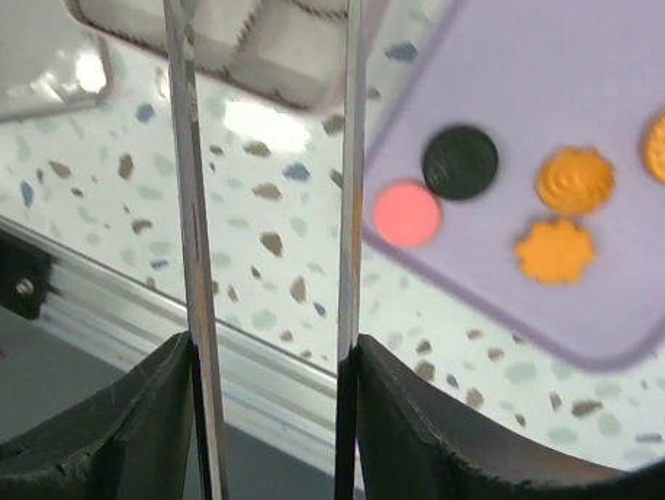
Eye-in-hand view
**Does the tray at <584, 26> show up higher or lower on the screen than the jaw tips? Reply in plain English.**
The tray at <584, 26> is higher in the photo.

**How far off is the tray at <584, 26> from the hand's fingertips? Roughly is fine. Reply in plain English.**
That's about 28 cm.

